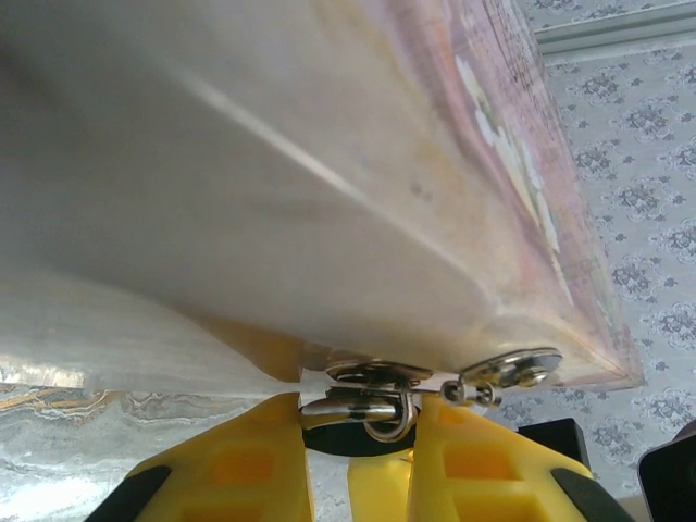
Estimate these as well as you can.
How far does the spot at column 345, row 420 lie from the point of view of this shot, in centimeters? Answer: 7.9 centimeters.
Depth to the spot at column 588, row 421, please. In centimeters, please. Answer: 62.0 centimeters.
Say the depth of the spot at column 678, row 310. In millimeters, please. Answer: Depth: 578 millimeters.
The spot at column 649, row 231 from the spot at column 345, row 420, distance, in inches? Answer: Somewhere around 26.7 inches.
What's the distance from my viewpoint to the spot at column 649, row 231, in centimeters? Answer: About 60.4 centimeters from the camera.
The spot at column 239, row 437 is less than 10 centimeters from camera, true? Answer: yes
